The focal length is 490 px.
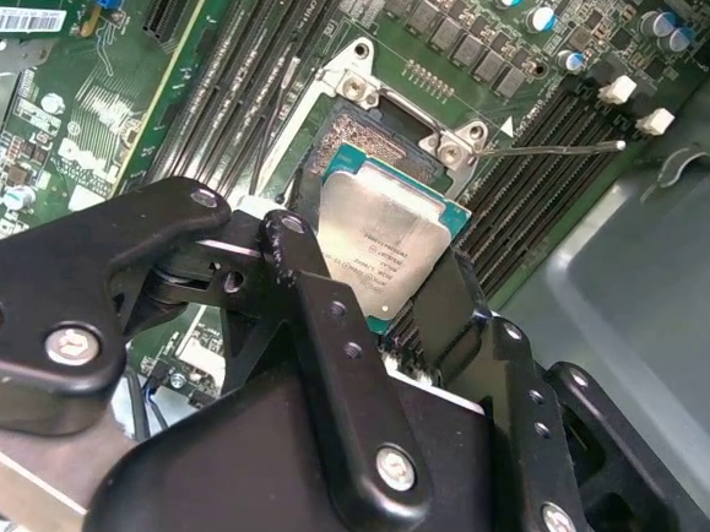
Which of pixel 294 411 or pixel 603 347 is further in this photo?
pixel 603 347

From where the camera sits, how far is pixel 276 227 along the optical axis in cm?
10.8

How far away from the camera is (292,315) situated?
86 mm

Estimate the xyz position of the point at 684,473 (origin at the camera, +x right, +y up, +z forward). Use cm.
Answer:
(8.7, -5.5, 12.9)

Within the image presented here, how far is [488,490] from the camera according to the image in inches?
2.99

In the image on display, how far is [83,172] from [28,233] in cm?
15.3

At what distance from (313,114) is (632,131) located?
0.128 meters

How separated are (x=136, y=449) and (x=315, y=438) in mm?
23

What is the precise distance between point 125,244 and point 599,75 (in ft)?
0.554

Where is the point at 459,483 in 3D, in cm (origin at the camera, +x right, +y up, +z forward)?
(1.6, -3.3, 7.4)

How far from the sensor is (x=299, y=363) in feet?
0.258

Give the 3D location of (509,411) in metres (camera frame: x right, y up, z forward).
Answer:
(0.028, -0.026, 0.088)

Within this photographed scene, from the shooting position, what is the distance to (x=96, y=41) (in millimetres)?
182

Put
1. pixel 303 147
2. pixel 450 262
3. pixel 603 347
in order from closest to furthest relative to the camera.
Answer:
pixel 450 262 < pixel 603 347 < pixel 303 147

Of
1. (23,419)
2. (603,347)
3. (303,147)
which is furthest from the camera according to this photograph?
(303,147)

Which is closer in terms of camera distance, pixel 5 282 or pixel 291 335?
pixel 5 282

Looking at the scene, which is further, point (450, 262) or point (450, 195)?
point (450, 195)

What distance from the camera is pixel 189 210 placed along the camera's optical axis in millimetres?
97

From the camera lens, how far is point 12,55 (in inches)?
5.73

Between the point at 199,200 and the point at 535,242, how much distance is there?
16.2cm

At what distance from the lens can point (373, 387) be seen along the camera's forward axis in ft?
0.239

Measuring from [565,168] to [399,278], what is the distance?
102 mm

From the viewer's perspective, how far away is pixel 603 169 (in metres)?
0.207
